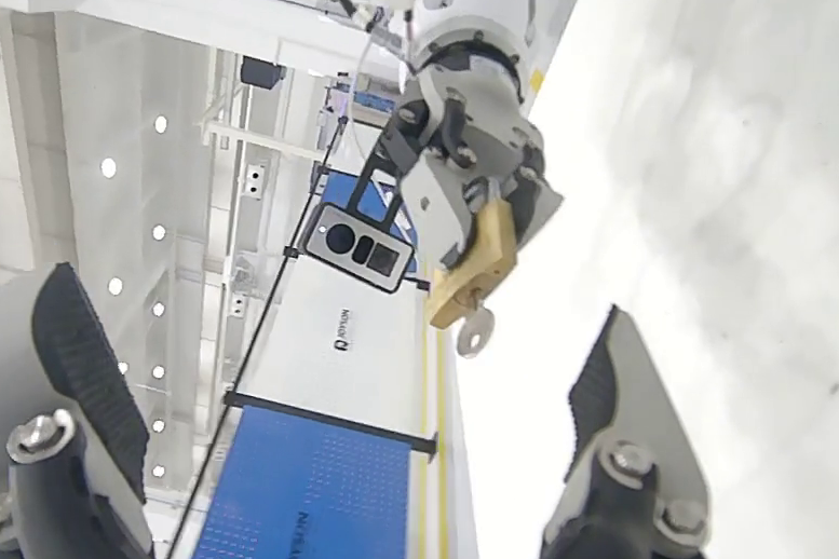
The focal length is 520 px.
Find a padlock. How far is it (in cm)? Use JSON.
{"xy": [477, 259], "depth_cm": 18.4}
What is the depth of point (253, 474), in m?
2.42
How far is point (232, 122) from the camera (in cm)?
555.0
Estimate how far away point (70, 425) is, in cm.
7.6
